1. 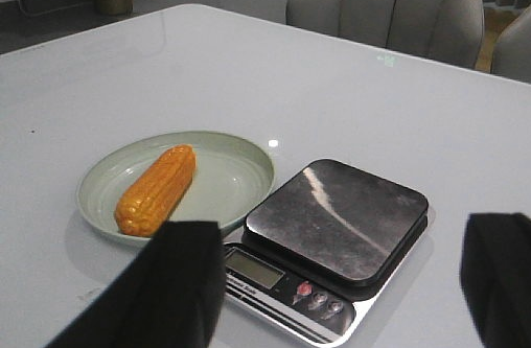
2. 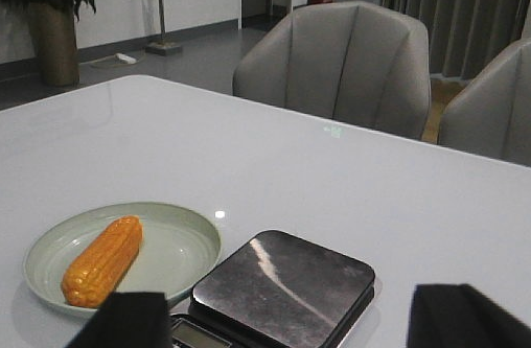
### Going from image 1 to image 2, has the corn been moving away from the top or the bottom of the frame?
the top

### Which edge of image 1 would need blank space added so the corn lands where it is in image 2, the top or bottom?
top

